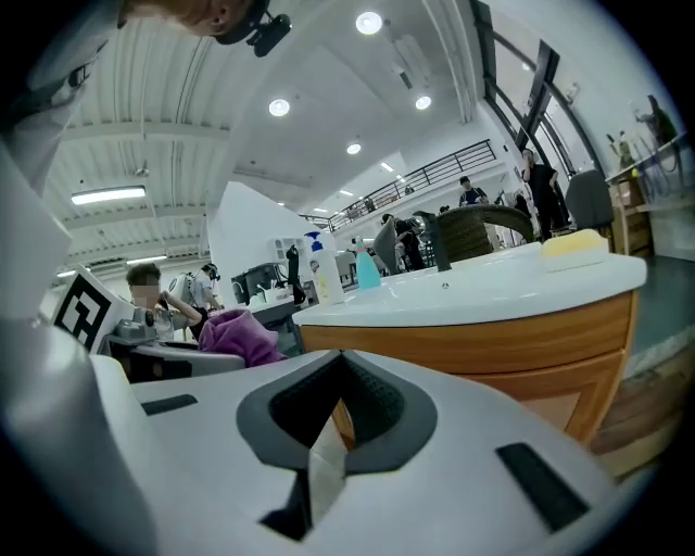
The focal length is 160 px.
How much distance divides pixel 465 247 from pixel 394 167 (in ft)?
19.51

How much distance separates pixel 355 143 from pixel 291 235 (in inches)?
143.35

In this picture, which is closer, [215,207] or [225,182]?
[225,182]

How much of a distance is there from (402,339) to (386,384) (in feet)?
0.56

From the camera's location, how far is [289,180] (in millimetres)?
5188

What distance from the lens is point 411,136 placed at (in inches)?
169.92

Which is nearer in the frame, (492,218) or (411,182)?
(492,218)

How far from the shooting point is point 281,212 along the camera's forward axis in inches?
159.90

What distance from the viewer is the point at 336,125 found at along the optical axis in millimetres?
3611

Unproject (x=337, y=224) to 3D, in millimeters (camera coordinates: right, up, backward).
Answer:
(-329, 2090, -6810)

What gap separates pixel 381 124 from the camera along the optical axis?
3.85 metres

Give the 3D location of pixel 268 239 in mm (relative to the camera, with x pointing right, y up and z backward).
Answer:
(-1759, 785, -3563)

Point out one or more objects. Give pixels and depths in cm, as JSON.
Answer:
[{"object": "cloth", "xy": [241, 336], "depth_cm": 14.4}]

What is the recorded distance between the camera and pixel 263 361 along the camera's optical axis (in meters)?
0.15

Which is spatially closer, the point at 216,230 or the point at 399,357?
the point at 399,357

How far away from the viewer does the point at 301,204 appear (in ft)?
18.34

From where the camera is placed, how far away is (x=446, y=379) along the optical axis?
64 mm

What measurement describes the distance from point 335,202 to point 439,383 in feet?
23.93
